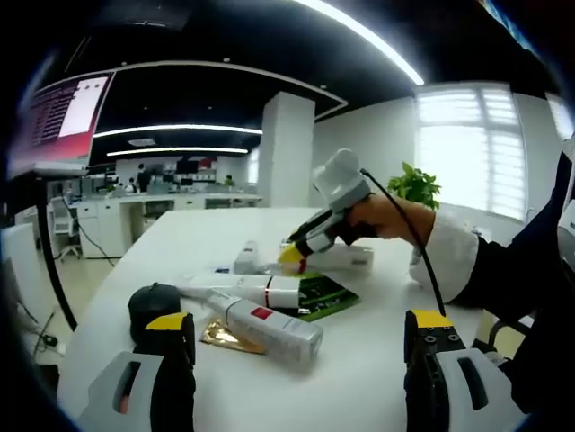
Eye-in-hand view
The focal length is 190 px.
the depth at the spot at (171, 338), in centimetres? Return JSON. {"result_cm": 6.5}
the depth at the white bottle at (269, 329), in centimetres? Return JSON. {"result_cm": 13.4}
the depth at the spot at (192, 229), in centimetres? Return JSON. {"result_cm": 54.2}
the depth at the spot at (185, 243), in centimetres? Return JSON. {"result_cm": 40.2}
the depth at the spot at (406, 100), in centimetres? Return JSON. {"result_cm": 215.8}
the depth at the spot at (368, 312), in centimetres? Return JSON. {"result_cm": 20.1}
